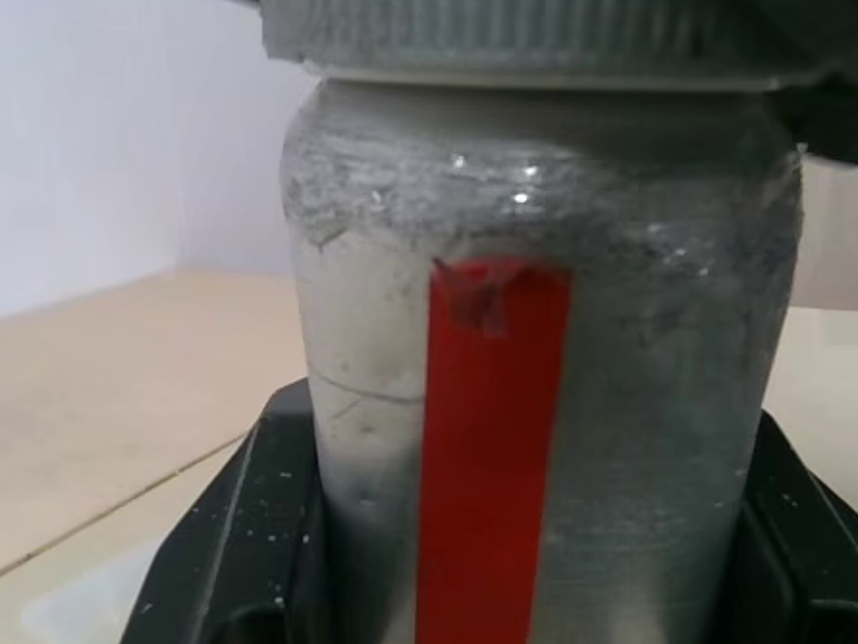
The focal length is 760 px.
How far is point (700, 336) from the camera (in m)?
0.057
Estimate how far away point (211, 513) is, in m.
0.068
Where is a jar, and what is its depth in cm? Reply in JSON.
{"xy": [544, 267], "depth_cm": 5.4}
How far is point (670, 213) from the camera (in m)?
0.055
